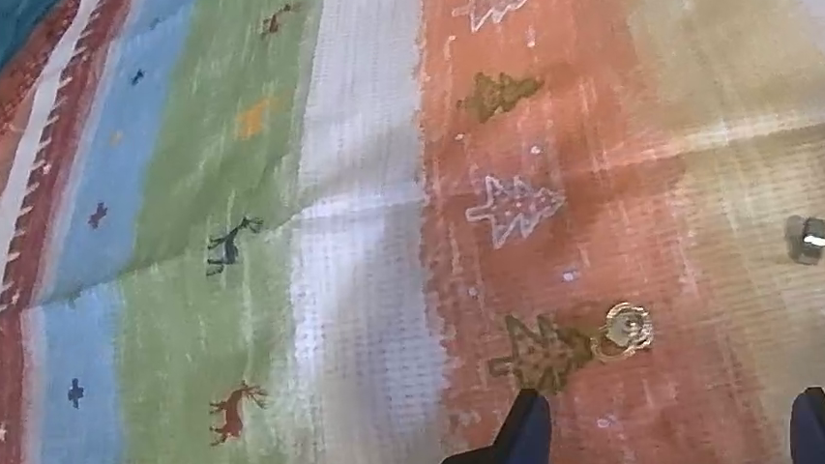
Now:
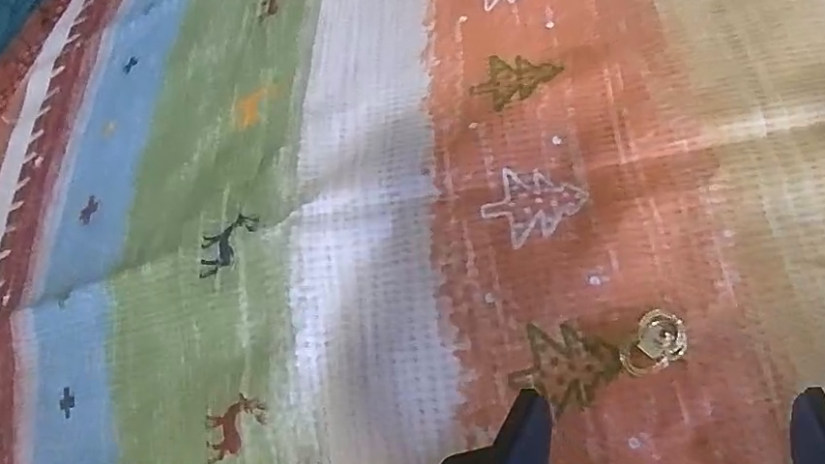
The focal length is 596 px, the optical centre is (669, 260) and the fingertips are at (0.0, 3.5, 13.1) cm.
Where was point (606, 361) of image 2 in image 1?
[578, 349]
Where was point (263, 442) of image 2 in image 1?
[263, 425]
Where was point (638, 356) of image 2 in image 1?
[607, 345]
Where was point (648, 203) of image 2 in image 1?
[617, 206]
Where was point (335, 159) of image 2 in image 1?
[333, 166]
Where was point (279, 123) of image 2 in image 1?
[281, 133]
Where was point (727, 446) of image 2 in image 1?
[689, 427]
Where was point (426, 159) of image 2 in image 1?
[417, 167]
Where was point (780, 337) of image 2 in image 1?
[739, 328]
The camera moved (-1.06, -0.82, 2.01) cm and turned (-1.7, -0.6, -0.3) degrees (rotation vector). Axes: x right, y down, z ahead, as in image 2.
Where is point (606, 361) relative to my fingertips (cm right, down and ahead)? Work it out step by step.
In image 1: (578, 349)
Lens distortion: small
Corrected for the turn = (578, 349) rotated by (1.7, 0.6, 0.3) degrees = (584, 330)
Shift in y = 330 - 361 = -31 px
Pixels from centre = 330 - 260 = 70 px
Depth = (focal length * move down - pixels from centre * move ahead) / shift = (596 * (-0.82) - 70 * 2.01) / (-31) = (-488.72 - 140.7) / (-31) = -629.42 / (-31) = 20.3 cm
Right of the camera = (x - centre x) * depth / focal length = (606 - 669) * 20.3 / 596 = -2.1 cm
Down from the camera = (y - centre y) * depth / focal length = (361 - 260) * 20.3 / 596 = 3.4 cm
From the fingertips = (right, down, depth) - fingertips = (-2.1, 3.4, 20.3) - (0.0, 3.5, 13.1) = (-2.1, -0.1, 7.2) cm
Between the fingers? no
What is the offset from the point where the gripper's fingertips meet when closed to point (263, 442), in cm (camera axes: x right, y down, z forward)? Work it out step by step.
In image 1: (263, 425)
Lens distortion: too large to triangulate
Depth: about 18.3 cm
Right of the camera: about -15.7 cm
Down from the camera: about 7.0 cm
From the fingertips = (right, down, depth) - fingertips = (-15.7, 7.0, 18.3) - (0.0, 3.5, 13.1) = (-15.7, 3.5, 5.2) cm
Between the fingers? no
